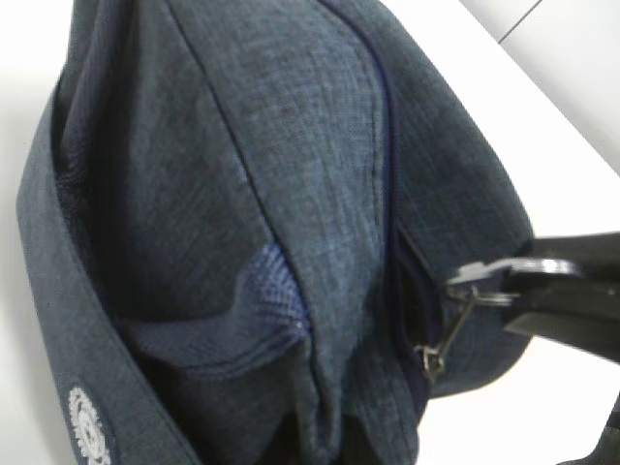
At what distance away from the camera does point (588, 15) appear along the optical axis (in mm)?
499

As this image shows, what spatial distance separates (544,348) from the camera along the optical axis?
37.8cm

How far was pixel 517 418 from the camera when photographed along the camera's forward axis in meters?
0.344

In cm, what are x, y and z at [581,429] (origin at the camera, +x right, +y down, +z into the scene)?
(20.8, 16.2, 36.8)

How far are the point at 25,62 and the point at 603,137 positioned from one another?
1.834ft

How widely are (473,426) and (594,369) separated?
0.469ft

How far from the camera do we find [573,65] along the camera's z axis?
0.522 meters

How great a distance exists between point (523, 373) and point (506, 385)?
0.069 ft

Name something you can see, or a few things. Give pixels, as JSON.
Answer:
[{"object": "slider", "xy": [426, 360]}]

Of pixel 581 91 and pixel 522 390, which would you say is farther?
pixel 581 91

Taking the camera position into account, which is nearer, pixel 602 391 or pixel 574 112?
pixel 602 391

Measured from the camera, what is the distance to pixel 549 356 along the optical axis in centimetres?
37.8

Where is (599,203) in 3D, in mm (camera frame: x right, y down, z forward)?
(285, -15, 476)

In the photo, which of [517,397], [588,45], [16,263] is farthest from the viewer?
[588,45]

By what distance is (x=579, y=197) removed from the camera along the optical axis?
0.465 m

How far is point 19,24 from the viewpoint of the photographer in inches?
11.38

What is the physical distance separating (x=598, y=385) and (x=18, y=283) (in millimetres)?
422

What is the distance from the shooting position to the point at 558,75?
0.526 m
